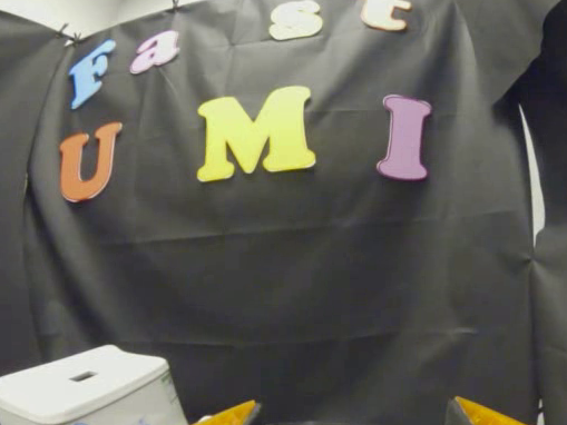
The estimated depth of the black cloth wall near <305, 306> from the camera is 108.5 cm.
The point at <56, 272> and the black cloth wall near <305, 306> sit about 102.4 cm from each other.
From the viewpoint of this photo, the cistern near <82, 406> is 41.1 cm away.
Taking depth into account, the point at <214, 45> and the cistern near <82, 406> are 136.2 cm apart.
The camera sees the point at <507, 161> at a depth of 88.7 cm.
